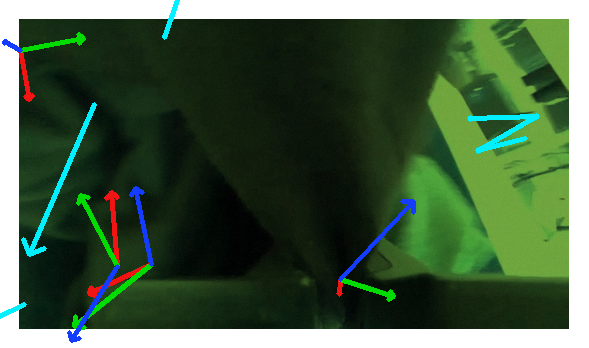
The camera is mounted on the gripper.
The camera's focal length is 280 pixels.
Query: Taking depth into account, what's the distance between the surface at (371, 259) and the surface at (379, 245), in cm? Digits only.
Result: 0.8
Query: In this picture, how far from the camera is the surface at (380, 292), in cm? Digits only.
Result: 5.5
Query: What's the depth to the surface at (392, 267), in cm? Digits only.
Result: 6.0
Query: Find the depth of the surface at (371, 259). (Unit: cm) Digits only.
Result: 6.4
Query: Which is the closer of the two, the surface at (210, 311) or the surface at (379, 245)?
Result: surface at (210, 311)
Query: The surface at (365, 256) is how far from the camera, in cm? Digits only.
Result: 6.5
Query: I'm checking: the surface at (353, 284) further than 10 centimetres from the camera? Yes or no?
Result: no
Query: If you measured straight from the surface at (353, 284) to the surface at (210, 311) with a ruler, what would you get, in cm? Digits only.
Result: 4.6
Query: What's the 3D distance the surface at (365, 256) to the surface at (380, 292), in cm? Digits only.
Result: 1.1
